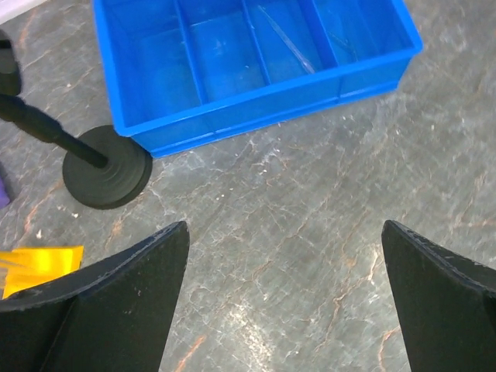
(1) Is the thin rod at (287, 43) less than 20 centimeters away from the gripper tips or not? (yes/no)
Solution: no
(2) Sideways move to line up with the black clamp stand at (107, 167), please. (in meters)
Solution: 0.220 meters left
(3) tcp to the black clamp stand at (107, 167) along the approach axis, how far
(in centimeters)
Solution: 19.9 centimeters
